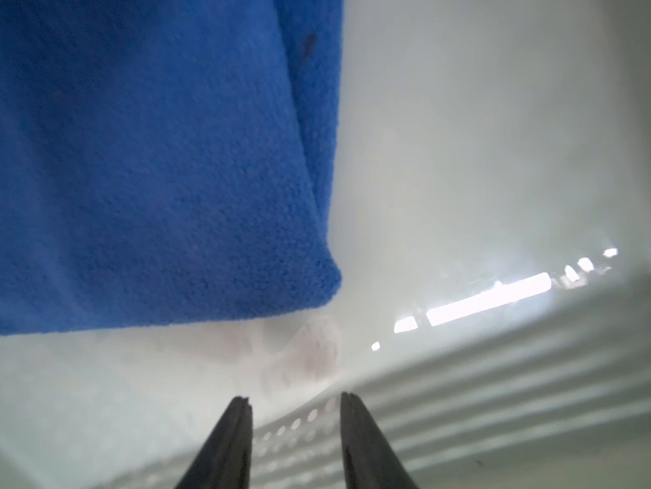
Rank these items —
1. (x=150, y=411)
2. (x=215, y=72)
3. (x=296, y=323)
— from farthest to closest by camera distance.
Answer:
1. (x=150, y=411)
2. (x=296, y=323)
3. (x=215, y=72)

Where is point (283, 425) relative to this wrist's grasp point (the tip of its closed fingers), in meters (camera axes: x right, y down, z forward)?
(-0.009, 0.021, 0.022)

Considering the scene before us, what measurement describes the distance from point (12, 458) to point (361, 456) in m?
0.224

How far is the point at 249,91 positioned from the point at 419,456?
0.136 metres

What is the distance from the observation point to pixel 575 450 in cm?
10.4

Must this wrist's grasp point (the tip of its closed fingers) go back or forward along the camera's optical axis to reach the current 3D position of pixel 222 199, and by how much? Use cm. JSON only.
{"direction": "back", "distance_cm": 2.0}

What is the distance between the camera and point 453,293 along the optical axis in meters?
0.089

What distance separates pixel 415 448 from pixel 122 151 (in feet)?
0.468

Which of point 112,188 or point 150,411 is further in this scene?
point 150,411

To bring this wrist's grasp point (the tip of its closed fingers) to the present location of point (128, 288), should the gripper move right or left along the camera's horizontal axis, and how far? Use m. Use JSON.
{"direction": "left", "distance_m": 0.055}

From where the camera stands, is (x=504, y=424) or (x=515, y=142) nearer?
(x=515, y=142)

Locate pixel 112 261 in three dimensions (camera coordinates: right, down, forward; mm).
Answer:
(-68, 5, 81)

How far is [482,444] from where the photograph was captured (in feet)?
0.352

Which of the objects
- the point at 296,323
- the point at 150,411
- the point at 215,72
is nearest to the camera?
the point at 215,72

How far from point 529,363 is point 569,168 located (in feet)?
0.189

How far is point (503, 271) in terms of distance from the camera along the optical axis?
8.6 centimetres

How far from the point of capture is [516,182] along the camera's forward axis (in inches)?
3.04

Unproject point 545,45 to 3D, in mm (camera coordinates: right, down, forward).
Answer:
(48, -41, 67)

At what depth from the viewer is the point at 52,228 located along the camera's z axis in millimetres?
79

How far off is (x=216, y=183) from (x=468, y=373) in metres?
0.100

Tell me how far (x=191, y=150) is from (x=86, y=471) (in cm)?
19.5

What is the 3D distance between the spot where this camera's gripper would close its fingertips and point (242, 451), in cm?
2.3

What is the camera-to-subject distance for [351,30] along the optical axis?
6.8 centimetres

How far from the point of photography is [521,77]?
69 mm

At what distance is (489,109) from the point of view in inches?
2.83

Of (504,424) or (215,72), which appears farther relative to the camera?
(504,424)

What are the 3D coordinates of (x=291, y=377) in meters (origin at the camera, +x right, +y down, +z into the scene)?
(-0.014, 0.049, 0.106)
